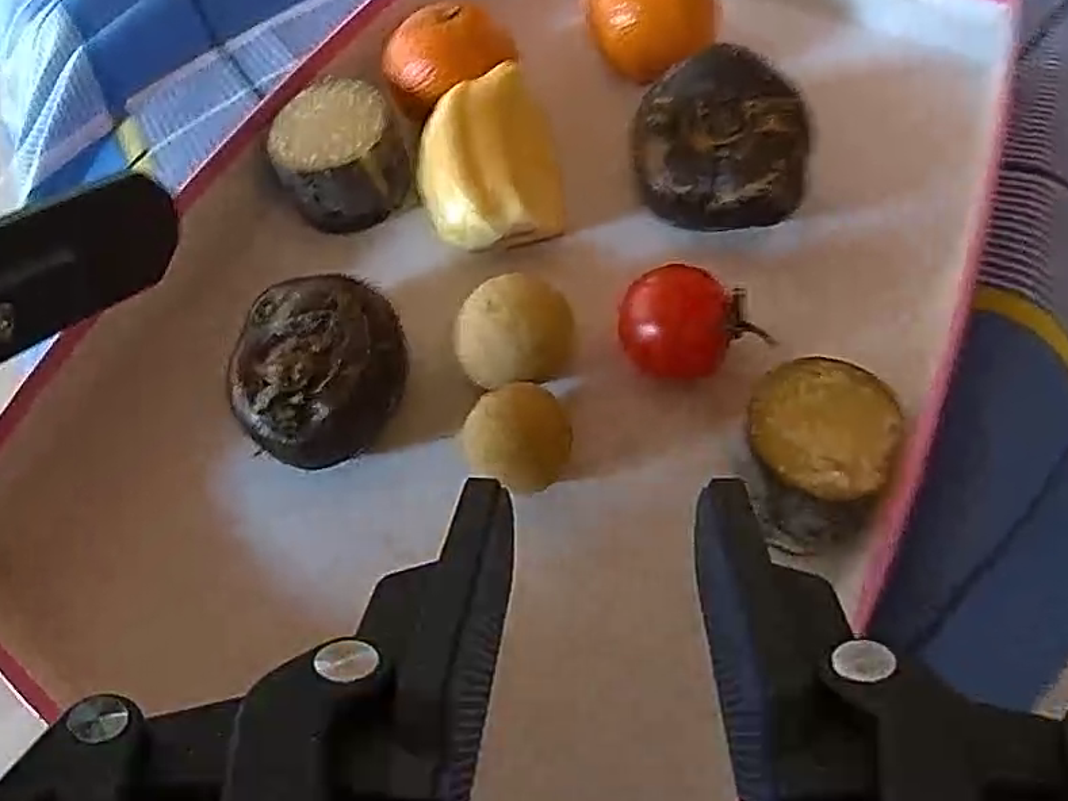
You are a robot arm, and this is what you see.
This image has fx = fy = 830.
### In this image, is the red tomato narrower than 40 mm?
yep

### how wide the ridged yellow fruit seen at <487, 169> is? Answer in millimetres.
37

### When you look at this photo, can you tell me which of the two, the red tomato or the ridged yellow fruit seen at <487, 169>, is positioned farther away from the camera that took it?
ridged yellow fruit

